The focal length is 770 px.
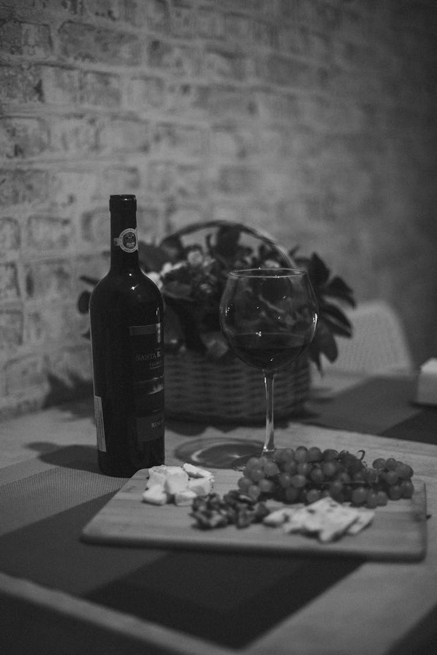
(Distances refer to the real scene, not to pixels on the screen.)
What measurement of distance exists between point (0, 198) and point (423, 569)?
1067 millimetres

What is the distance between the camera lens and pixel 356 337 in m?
2.27

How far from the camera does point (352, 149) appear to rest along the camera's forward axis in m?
2.75

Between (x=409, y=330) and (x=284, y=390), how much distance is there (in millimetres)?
1995

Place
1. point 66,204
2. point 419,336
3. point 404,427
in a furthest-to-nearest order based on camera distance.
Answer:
point 419,336, point 66,204, point 404,427

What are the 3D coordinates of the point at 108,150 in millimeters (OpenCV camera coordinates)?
(-248, -400, 1731)

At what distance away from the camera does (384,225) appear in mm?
3014

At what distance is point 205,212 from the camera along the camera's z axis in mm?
2104

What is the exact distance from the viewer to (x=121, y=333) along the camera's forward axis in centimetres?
104

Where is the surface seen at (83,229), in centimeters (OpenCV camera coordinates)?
(-29, -21, 167)

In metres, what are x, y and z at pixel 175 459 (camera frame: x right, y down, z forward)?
(-0.07, 0.20, 1.18)

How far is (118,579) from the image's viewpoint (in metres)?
0.77

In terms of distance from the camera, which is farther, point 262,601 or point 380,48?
point 380,48

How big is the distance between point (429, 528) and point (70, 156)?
3.64 ft

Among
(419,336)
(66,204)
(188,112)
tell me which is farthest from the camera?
(419,336)

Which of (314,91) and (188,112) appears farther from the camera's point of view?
(314,91)

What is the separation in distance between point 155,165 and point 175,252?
0.44 metres

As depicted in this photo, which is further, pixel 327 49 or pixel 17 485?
pixel 327 49

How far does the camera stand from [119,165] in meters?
1.77

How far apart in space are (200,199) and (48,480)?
116 centimetres

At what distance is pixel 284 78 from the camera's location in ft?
7.70

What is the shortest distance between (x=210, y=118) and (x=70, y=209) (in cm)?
61

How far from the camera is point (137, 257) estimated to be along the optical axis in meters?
1.07
